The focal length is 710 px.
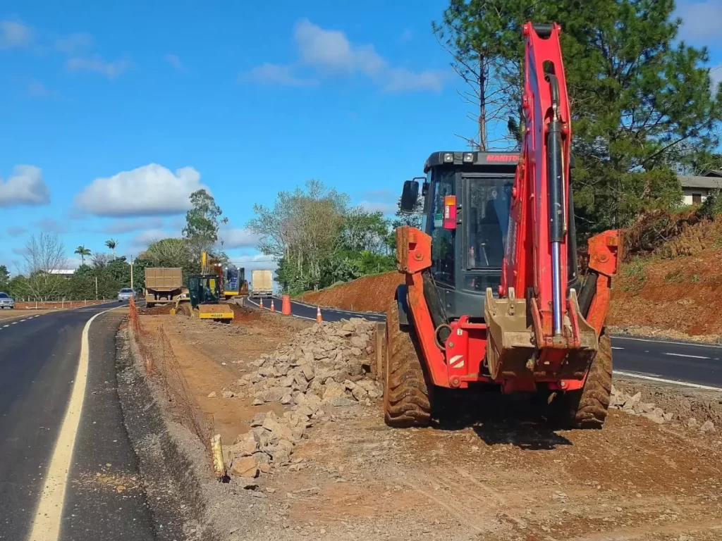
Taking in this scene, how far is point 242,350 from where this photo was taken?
17406mm

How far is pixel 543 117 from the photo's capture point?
5.86 meters

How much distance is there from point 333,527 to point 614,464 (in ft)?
9.16

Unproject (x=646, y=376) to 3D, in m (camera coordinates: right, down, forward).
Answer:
(4.84, 1.80, 11.98)

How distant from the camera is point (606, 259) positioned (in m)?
6.88

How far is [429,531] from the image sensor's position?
191 inches

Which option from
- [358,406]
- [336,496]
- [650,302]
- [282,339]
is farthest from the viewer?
[650,302]

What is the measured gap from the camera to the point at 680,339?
20.7m

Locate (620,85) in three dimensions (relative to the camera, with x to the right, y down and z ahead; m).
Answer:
(9.53, -6.80, 25.92)

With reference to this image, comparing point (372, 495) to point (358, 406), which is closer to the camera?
point (372, 495)

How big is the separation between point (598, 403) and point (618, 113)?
20.9m

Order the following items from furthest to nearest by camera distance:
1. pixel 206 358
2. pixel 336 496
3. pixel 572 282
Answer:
pixel 206 358, pixel 572 282, pixel 336 496

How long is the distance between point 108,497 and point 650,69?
24.8 meters

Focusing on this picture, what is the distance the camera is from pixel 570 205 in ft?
21.8

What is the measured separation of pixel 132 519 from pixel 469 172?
4.60 meters

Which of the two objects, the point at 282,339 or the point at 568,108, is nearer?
the point at 568,108

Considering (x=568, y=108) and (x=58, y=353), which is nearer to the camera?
(x=568, y=108)

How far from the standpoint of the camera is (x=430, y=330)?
6.96m

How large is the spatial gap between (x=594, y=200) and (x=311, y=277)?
49289 millimetres

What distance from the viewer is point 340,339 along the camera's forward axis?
40.5ft

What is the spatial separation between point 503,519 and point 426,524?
56 centimetres

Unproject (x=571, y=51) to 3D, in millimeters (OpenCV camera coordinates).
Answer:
(7682, -8017, 25734)

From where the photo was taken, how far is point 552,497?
546cm
